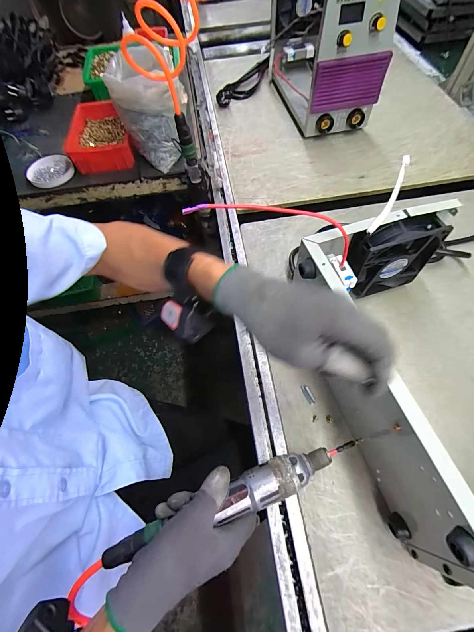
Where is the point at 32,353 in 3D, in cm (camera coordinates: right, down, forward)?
(-19.1, 3.5, 27.6)

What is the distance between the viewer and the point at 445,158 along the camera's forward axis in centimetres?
65.4

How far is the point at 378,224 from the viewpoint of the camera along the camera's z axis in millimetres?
368

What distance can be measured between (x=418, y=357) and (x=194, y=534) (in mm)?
377

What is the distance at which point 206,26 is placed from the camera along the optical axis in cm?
104.6

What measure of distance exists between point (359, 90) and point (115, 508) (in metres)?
0.880

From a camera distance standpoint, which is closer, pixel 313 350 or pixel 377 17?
pixel 313 350

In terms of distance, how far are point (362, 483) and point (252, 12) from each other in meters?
1.525

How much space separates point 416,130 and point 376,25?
256 millimetres

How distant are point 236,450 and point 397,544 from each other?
244 millimetres

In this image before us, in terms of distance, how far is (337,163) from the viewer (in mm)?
666

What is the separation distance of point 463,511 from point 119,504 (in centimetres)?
40.2

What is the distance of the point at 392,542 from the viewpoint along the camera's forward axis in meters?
0.330

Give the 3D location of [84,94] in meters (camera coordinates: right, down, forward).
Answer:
(-0.427, -0.619, 0.827)

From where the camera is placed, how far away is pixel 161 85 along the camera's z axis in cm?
54.5

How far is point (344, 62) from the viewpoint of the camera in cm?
57.5

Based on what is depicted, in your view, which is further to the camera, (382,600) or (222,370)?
(222,370)

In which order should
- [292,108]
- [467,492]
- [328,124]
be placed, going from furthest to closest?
[292,108] > [328,124] > [467,492]

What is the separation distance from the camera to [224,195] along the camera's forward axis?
645 mm

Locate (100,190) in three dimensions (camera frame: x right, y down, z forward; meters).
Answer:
(-0.298, -0.274, 0.645)

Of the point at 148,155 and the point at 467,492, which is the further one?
the point at 148,155

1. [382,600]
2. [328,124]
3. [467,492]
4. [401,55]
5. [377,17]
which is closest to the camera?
[467,492]

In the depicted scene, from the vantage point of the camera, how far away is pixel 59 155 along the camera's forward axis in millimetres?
690
